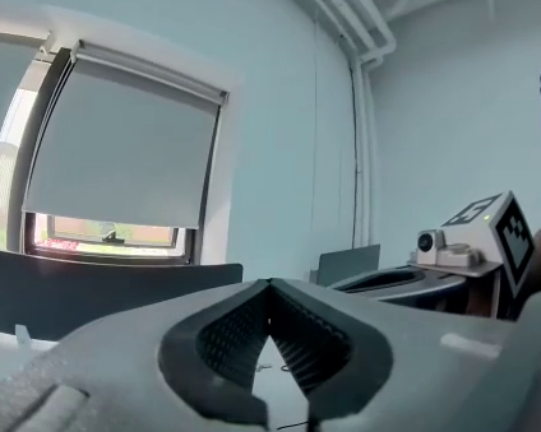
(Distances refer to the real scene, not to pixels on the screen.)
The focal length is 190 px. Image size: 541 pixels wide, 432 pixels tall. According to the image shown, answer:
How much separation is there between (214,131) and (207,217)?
42.3 cm

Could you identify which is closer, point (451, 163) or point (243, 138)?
point (243, 138)

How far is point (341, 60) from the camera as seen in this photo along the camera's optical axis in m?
1.34

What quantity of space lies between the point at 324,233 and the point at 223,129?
82.1cm

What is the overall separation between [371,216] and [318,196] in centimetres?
63.1

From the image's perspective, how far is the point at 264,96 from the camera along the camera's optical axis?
81.9cm

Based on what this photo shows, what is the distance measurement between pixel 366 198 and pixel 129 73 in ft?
5.37

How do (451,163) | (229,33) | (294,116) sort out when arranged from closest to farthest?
1. (229,33)
2. (294,116)
3. (451,163)

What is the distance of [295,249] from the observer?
3.216 feet

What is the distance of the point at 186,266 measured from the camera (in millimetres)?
556

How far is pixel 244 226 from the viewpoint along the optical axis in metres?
0.77

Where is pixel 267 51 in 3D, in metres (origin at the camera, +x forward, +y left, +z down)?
(0.814, 0.022, -0.885)

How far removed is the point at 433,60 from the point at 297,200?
183.5cm

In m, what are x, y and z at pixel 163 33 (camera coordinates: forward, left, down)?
(0.481, 0.419, -0.677)

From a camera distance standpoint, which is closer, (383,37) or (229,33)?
(229,33)

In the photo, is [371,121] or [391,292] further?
[371,121]

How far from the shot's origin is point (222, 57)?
65.7cm

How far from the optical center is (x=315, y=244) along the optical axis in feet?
3.59

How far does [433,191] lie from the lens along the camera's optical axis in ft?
3.93

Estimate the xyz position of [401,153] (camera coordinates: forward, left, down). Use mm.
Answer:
(1356, -1094, -493)

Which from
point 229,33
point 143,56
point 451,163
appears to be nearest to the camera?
point 143,56

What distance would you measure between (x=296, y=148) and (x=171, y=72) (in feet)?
2.38

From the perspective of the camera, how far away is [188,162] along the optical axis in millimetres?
807
